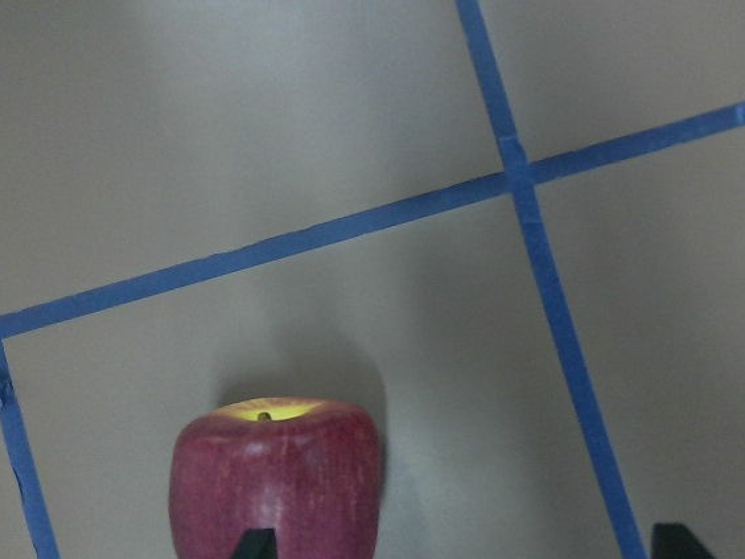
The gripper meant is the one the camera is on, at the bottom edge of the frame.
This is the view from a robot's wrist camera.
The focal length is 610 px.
Q: Vertically, in the gripper's view, how far is the apple near (287, 465) from the jaws' center line? A rough figure will do. Answer in a sentence.
A: In the wrist view, the vertical jog that puts the tool tip in line with the apple near (287, 465) is 6 mm up.
Q: How far do I need to slide sideways to line up with the apple near (287, 465)? A rough figure will do. Answer in a sentence.
A: Relative to the jaws, the side-to-side position of the apple near (287, 465) is 53 mm left.
Q: how far is the apple near (287, 465) in front of gripper along the direction its pointing
A rough figure will do. Answer in a sentence.
A: The axial distance from the jaws to the apple near (287, 465) is 37 mm.
